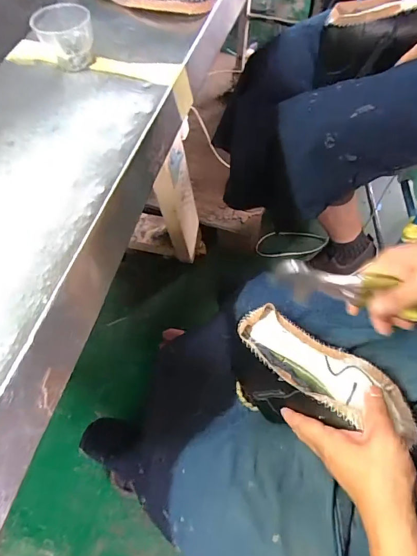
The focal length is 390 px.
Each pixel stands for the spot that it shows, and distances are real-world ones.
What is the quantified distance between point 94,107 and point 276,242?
749mm

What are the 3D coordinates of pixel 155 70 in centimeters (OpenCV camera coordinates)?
(-6.1, -25.0, 46.9)

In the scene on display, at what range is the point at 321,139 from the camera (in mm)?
620

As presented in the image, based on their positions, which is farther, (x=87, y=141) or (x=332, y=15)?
(x=332, y=15)

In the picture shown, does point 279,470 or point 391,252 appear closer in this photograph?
point 391,252

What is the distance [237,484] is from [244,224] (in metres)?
0.761

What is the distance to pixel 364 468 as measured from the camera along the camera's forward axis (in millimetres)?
328

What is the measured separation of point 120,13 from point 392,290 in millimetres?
513

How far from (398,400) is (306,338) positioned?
0.114 m

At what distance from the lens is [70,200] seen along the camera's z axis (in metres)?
0.393

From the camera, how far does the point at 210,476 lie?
0.418 m

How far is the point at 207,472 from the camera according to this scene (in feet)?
1.382

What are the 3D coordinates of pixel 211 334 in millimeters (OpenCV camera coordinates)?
(8, 84, 573)

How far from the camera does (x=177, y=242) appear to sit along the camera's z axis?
999mm

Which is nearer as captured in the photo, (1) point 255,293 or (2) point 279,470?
(2) point 279,470

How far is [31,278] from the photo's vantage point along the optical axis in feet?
1.151

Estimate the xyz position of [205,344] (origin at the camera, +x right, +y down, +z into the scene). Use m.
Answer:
(-0.001, 0.098, 0.574)

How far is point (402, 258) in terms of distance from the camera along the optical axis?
1.167 feet

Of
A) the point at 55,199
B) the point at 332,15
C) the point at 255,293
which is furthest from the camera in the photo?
the point at 332,15

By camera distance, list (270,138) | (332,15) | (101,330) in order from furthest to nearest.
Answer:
(101,330) → (270,138) → (332,15)

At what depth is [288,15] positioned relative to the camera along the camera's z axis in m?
1.709

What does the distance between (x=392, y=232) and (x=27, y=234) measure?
109.3 cm

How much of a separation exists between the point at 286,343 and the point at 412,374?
0.465 ft
